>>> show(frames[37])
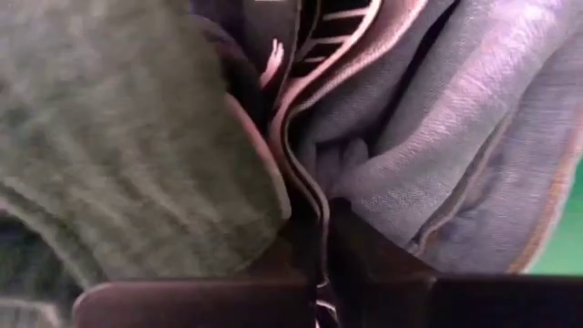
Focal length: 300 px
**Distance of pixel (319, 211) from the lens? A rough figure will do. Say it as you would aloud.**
Three inches

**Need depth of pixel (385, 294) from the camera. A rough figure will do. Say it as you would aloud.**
Two inches

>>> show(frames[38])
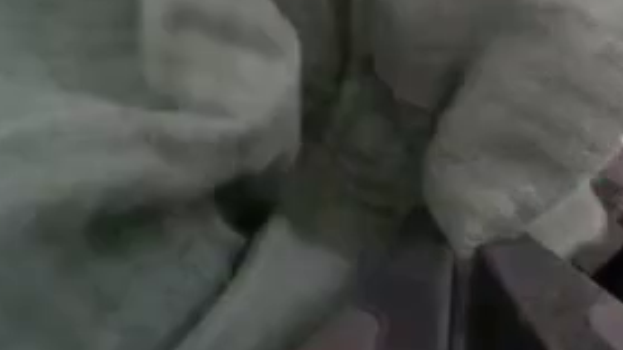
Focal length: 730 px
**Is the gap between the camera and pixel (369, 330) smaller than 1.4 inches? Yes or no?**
No

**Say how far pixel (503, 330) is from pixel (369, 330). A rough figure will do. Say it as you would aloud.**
One inch

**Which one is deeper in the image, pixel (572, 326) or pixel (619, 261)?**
Pixel (619, 261)

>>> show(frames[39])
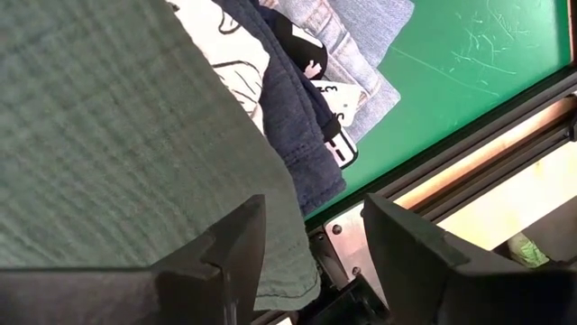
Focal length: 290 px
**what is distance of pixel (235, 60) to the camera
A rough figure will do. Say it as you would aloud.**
Six inches

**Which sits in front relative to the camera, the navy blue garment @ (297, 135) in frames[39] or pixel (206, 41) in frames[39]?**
Pixel (206, 41) in frames[39]

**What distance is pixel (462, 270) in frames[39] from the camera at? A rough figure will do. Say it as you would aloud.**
Two inches

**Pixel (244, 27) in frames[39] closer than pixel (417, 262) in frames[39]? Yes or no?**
No

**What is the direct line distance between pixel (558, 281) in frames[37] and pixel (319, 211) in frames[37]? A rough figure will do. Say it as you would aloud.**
Two inches

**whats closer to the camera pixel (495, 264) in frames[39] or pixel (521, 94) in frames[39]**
Pixel (495, 264) in frames[39]

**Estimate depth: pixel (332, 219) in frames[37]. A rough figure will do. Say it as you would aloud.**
Three inches

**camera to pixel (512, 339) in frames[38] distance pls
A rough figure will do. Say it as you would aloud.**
Three inches

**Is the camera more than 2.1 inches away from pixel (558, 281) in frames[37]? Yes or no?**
No

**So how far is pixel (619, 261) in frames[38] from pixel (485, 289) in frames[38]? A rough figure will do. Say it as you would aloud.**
Five inches

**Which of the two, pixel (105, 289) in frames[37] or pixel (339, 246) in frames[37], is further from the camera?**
Pixel (339, 246) in frames[37]

